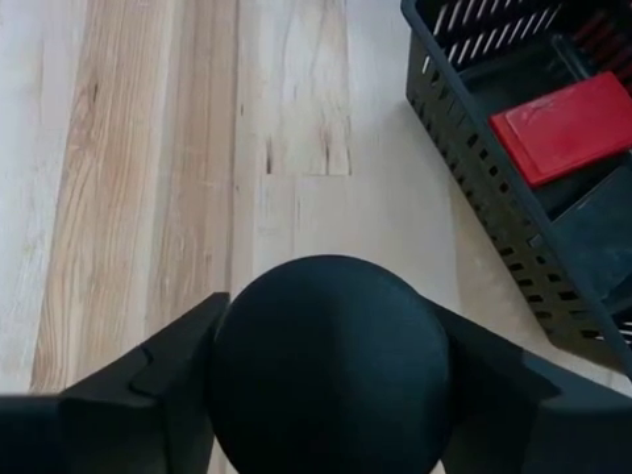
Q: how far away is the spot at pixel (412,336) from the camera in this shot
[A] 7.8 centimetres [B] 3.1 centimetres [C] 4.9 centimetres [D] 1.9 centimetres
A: [A]
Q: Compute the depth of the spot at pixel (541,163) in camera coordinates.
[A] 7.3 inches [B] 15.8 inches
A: [A]
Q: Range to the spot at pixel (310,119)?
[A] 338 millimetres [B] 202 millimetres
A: [B]
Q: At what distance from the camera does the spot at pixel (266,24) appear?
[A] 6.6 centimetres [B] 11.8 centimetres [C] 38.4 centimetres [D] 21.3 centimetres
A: [D]
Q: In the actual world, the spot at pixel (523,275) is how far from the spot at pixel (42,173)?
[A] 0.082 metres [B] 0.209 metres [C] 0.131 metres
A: [B]
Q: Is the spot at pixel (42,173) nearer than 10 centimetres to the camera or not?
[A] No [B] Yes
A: [A]
